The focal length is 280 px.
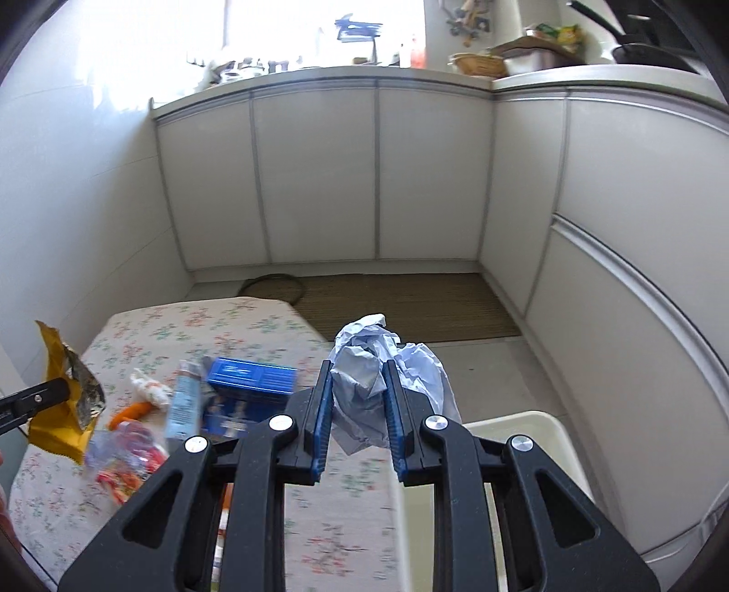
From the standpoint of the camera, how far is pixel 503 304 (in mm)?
911

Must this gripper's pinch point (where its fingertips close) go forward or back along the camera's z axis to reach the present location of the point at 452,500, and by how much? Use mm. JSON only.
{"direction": "back", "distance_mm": 81}

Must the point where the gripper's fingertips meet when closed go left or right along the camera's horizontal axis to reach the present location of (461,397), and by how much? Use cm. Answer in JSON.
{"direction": "right", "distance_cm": 24.4}

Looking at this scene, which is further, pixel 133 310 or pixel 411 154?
pixel 411 154

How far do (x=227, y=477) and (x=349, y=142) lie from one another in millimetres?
904

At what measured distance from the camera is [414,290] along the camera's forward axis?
1001 millimetres

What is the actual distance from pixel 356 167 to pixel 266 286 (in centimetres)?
55.4

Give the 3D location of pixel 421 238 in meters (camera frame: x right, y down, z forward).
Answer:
(0.222, -0.226, 0.977)

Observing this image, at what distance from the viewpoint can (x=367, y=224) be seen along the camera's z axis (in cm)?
94.4

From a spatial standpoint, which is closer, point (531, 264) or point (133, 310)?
point (133, 310)

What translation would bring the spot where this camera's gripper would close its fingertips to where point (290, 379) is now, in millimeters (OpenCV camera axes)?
(-76, 48, 164)

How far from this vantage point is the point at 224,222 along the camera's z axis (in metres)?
0.92

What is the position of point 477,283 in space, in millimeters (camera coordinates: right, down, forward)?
(461, -69, 1027)

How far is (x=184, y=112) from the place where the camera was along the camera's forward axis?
66.6 cm

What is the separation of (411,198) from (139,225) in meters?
0.94

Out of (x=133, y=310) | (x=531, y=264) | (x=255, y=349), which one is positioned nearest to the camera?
(x=255, y=349)

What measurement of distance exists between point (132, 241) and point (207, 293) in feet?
1.33

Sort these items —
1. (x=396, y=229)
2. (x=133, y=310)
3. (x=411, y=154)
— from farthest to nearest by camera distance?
(x=396, y=229), (x=411, y=154), (x=133, y=310)

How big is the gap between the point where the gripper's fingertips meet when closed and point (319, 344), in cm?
28.5

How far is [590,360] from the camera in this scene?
1.393ft

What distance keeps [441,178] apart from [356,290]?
0.49 meters

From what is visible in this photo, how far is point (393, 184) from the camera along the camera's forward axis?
86.4 cm

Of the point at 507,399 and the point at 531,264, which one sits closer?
the point at 507,399

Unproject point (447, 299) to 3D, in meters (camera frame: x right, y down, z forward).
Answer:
(0.306, -0.006, 0.949)

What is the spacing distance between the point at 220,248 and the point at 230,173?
29.9 cm

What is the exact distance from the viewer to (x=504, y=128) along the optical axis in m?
0.68

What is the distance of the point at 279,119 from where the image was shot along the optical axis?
2.382 ft
